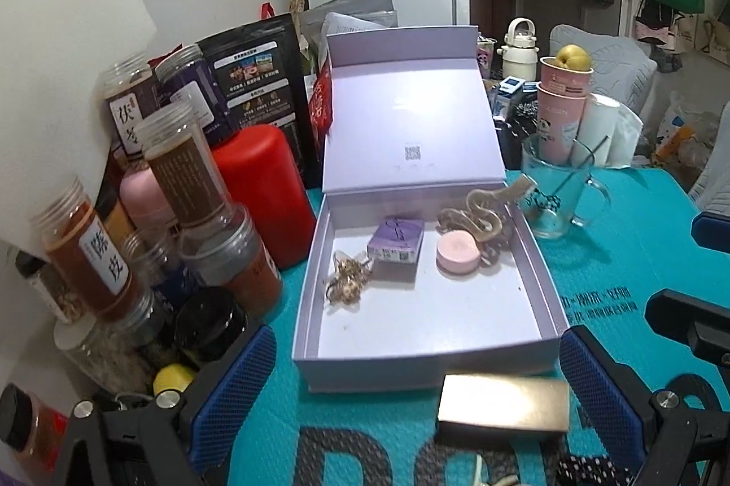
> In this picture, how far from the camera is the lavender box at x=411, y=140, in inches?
16.8
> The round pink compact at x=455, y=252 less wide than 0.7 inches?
no
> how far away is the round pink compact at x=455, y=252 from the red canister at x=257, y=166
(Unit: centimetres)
22.4
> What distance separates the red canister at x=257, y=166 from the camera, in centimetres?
31.5
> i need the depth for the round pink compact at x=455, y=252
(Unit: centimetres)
36.8
